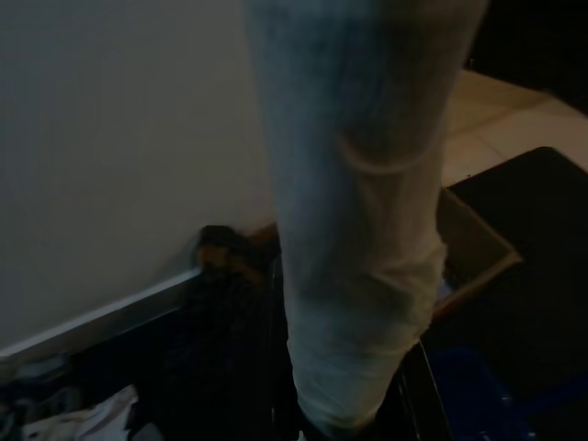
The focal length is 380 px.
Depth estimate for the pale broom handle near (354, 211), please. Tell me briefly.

Looks like 50 mm.

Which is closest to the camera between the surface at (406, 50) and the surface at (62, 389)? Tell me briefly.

Looks like the surface at (406, 50).

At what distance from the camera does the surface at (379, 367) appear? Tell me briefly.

Estimated at 61 mm.

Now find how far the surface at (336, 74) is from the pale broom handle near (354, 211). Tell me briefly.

Just about 18 mm.

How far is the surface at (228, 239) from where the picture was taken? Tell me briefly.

That's 588 mm.

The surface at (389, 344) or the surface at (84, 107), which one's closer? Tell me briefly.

Pretty sure it's the surface at (389, 344).

